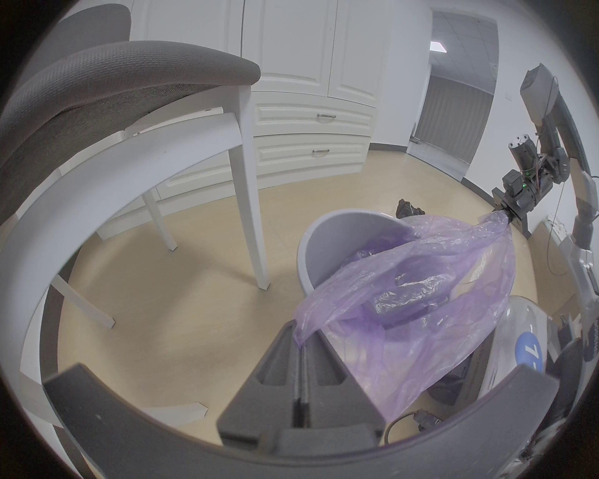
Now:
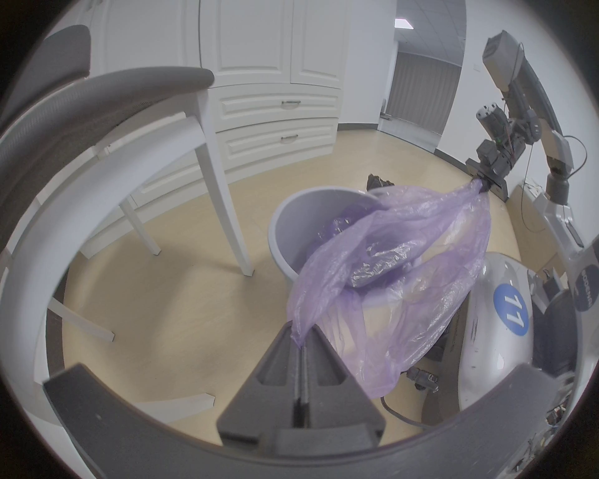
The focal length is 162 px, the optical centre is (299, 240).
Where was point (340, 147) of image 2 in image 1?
[369, 167]
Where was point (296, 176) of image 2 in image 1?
[323, 192]
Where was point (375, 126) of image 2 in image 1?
[404, 149]
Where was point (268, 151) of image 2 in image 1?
[298, 163]
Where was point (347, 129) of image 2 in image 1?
[377, 149]
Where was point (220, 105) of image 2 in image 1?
[256, 110]
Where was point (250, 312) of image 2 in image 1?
[260, 327]
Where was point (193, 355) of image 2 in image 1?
[192, 361]
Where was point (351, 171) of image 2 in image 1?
[378, 192]
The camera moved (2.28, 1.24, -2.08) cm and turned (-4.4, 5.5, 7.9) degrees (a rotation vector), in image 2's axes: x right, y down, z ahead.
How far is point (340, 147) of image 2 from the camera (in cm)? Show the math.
In image 1: (369, 167)
Lens distortion: too large to triangulate
Depth by eye: about 119.4 cm
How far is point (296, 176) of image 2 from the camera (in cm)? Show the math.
In image 1: (323, 192)
Lens distortion: small
With the camera's turn undone = (323, 192) rotated by (4.4, -5.5, -7.9) degrees = (300, 177)
Disparity in x = 300 - 296 = 4 px, too small to triangulate
Depth by eye: about 81.3 cm
